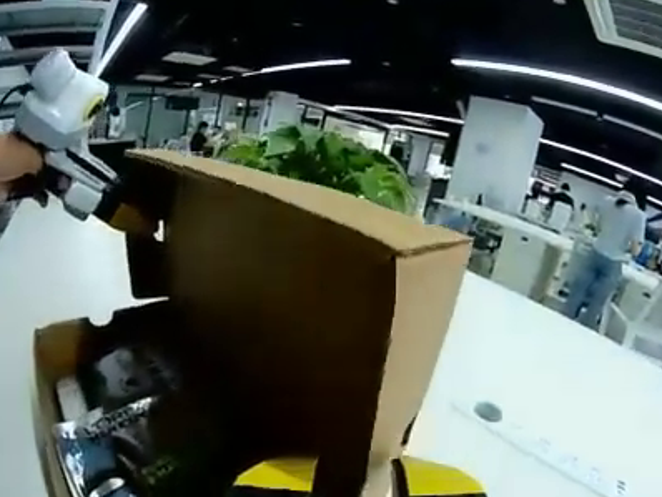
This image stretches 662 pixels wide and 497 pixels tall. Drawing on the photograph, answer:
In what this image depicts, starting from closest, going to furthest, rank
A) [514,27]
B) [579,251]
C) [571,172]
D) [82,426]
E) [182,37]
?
[82,426] < [579,251] < [514,27] < [182,37] < [571,172]

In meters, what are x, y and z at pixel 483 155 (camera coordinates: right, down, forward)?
(2.248, -1.460, 4.824)

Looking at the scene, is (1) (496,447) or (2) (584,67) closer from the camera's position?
(1) (496,447)

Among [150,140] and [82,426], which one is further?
[150,140]

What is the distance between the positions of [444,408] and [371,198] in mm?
372

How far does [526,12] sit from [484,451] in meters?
3.302

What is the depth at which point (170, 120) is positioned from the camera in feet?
19.089

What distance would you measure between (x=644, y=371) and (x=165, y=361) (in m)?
0.925

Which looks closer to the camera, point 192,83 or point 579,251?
point 579,251

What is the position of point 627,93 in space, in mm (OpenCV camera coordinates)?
(3032, -1792, 2448)

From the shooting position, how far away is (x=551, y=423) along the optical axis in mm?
360

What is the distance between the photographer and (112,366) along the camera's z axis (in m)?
0.256

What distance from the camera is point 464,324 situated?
0.624 meters

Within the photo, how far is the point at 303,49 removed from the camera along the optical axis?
15.372 ft

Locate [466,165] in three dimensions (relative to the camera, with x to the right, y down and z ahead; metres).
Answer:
(1.995, -1.290, 4.897)

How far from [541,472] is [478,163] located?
5.204 m

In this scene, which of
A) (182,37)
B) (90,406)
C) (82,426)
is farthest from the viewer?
(182,37)

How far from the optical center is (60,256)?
1.936 feet

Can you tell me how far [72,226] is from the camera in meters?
0.781

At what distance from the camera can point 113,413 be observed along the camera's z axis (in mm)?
201

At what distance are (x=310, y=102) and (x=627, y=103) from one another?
520.9 centimetres

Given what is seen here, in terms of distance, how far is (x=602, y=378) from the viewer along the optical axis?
1.601ft

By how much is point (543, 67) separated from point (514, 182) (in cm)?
202.4
